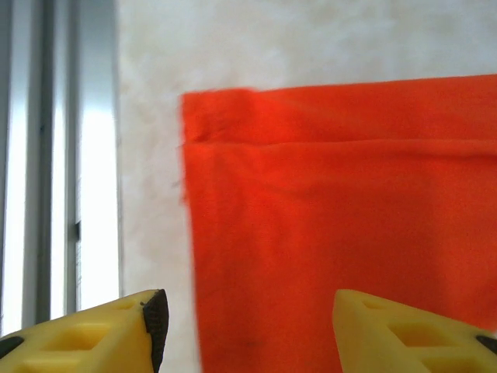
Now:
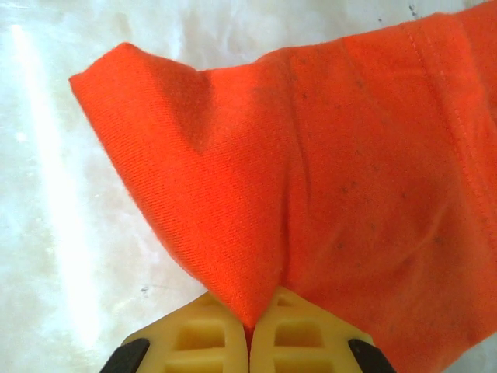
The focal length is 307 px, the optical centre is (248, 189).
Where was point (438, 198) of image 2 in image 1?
out of view
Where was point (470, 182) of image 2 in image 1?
out of view
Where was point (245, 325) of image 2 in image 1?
on the gripper
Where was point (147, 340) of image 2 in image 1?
on the gripper
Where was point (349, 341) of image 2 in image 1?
on the gripper
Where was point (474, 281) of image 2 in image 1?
out of view
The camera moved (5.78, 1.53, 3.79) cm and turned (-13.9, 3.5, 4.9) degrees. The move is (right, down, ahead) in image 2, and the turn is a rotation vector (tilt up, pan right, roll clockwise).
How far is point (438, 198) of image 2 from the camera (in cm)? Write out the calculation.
In image 1: out of view, so can't triangulate
Estimated depth ~ 15.3 cm
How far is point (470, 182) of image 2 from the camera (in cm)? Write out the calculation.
In image 1: out of view, so can't triangulate
Estimated depth ~ 15.8 cm
